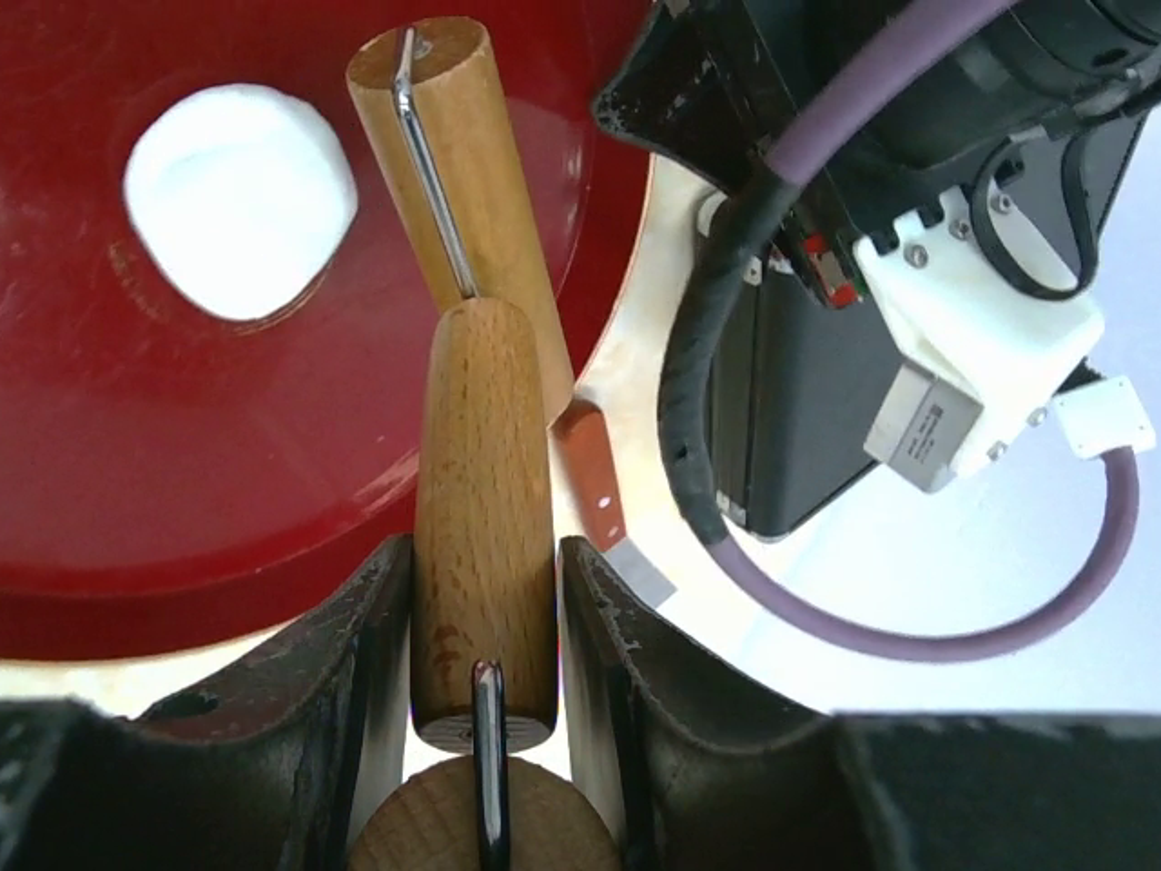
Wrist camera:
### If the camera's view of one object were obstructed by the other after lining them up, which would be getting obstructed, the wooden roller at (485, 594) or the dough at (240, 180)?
the dough

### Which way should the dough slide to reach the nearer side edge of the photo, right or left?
left

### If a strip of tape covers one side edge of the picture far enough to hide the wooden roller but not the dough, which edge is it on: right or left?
right

